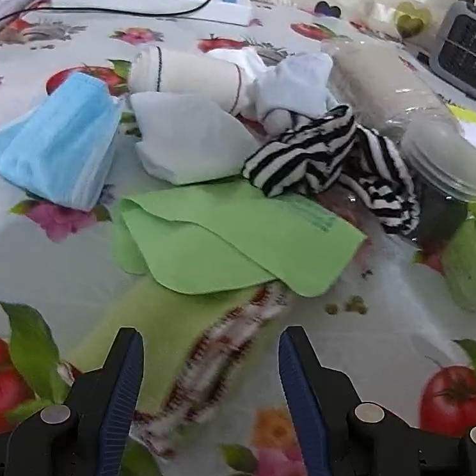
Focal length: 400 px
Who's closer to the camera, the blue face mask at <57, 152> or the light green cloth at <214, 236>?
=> the light green cloth
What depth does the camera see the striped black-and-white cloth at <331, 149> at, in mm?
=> 185 mm
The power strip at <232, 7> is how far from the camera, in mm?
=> 436 mm
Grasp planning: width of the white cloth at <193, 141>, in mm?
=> 61 mm
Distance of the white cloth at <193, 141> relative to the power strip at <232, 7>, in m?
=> 0.322 m
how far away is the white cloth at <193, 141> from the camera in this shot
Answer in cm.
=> 21.7 cm
